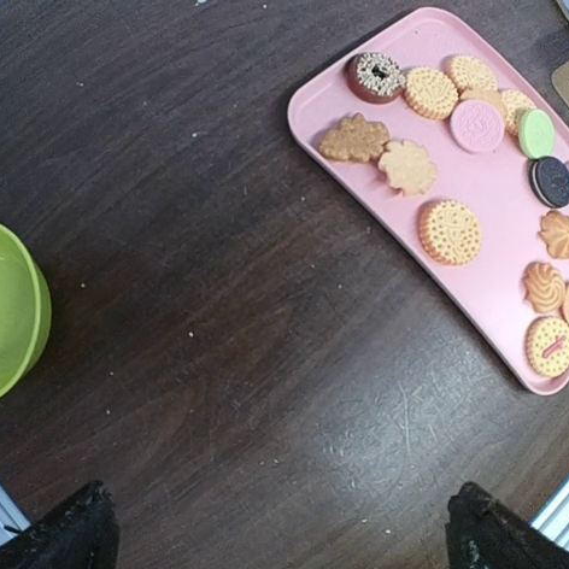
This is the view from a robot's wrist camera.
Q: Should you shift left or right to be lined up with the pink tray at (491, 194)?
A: right
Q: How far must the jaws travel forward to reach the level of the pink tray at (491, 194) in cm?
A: around 23.2 cm
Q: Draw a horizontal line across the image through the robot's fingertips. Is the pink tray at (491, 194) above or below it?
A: above
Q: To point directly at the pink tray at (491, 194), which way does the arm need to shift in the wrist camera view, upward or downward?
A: up
